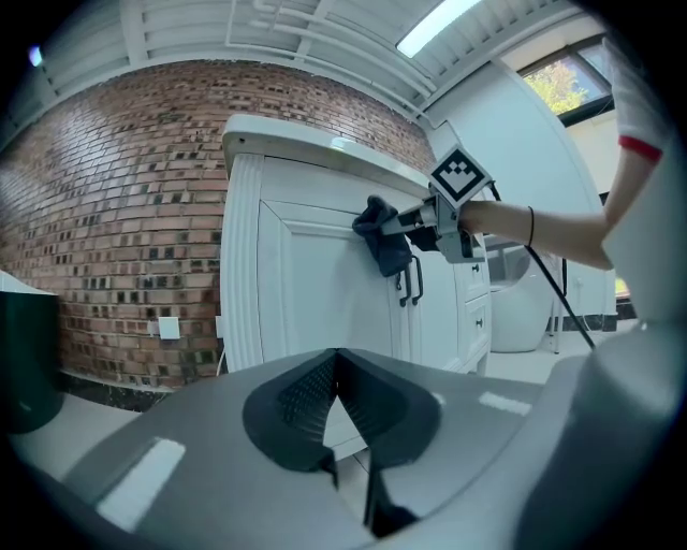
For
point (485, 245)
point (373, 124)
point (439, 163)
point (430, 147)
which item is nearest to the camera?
point (439, 163)

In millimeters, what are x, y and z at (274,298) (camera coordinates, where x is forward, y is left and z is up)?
(202, 89, -32)

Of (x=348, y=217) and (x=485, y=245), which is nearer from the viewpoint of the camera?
(x=348, y=217)

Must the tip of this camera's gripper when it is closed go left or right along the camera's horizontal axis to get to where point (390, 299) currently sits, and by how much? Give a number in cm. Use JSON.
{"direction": "right", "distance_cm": 8.4}

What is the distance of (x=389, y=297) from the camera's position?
0.983 feet

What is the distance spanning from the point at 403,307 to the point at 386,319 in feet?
0.156

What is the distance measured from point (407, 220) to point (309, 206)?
0.157m

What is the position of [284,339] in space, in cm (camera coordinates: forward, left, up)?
(20.1, 7.6, -8.9)

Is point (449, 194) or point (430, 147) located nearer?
point (449, 194)

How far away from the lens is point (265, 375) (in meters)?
0.066

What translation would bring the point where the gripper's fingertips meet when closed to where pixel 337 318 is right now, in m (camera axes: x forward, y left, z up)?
(0.136, 0.015, -0.017)

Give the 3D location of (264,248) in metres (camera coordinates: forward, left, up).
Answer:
(0.203, 0.103, 0.033)

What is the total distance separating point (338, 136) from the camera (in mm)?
237

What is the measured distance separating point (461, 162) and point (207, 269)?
2.411ft

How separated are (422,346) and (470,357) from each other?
0.343 m

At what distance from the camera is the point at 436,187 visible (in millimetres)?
181

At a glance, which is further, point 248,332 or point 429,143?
point 429,143

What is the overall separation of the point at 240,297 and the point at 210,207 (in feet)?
1.949

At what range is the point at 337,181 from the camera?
10.84 inches

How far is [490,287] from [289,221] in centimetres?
86.2

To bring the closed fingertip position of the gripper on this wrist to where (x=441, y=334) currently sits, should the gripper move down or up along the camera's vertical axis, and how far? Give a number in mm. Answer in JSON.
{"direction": "down", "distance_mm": 108}

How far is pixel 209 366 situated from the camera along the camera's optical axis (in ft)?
1.450

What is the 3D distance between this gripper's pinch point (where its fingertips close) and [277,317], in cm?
13.0

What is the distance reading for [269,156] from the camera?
0.220 metres

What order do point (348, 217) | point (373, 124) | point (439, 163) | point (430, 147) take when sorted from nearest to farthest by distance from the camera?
point (439, 163) → point (348, 217) → point (373, 124) → point (430, 147)

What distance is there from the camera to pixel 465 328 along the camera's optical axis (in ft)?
1.446

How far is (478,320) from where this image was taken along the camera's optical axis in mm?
502
